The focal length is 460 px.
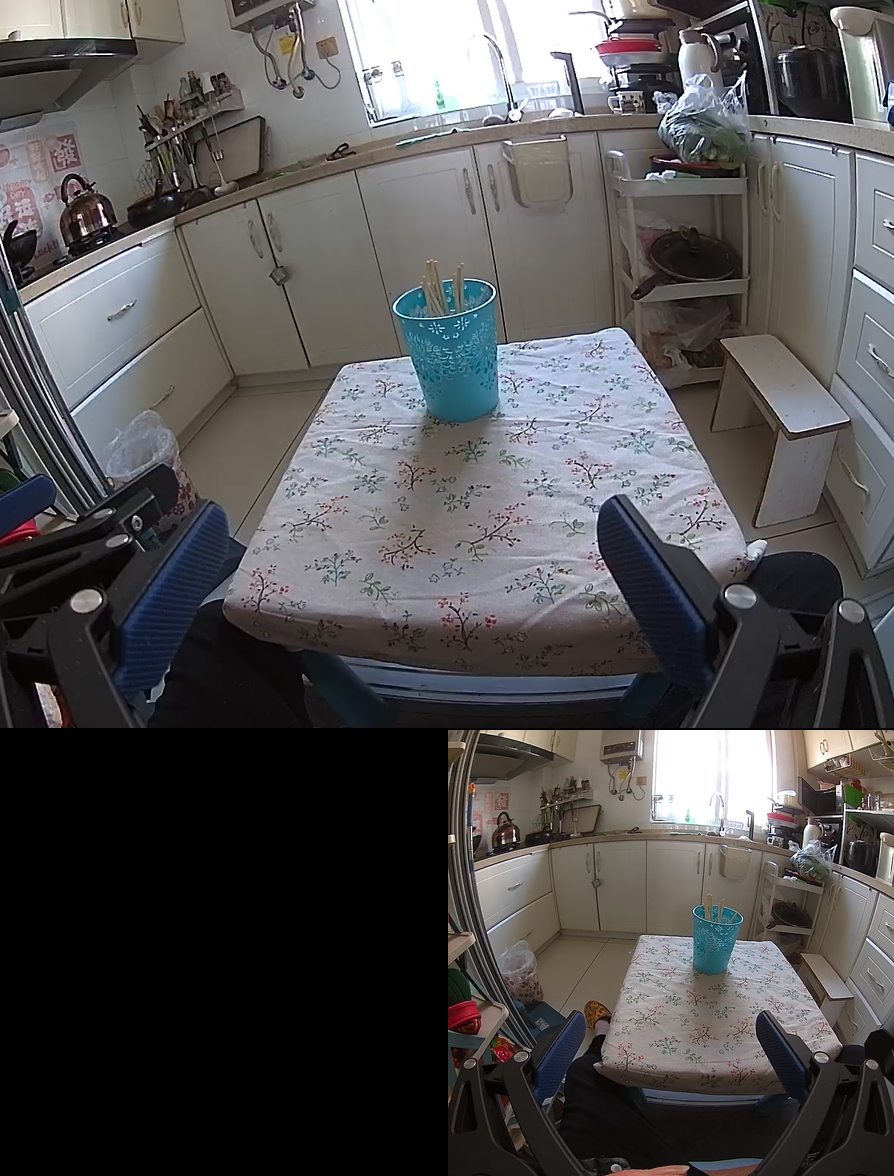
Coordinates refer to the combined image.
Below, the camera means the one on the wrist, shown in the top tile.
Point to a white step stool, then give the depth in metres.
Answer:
(782, 413), 0.686 metres

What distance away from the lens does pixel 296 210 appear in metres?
1.36

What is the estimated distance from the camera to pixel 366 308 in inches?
59.46

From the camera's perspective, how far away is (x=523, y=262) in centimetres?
136.0

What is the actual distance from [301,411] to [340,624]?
1.25 metres

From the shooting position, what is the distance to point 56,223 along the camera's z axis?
126.9cm

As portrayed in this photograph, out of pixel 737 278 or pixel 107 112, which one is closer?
pixel 737 278

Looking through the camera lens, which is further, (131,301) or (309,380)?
(309,380)

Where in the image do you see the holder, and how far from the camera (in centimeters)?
(450, 350), 54.0 centimeters

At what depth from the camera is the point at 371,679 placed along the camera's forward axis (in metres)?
0.66

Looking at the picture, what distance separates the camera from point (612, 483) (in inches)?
17.39

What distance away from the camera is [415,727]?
569mm

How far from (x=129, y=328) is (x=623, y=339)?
1.39 m

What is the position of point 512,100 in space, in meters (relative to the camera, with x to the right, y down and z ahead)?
(0.253, -0.961, 1.465)

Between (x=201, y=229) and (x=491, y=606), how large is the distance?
5.180 ft

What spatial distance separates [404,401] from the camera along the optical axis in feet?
2.18

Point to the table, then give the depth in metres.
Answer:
(474, 519), 0.441 metres

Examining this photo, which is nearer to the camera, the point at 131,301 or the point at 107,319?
the point at 107,319

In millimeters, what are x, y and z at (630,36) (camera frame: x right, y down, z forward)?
(656, -1131, 1187)

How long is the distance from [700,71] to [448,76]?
39.44 inches
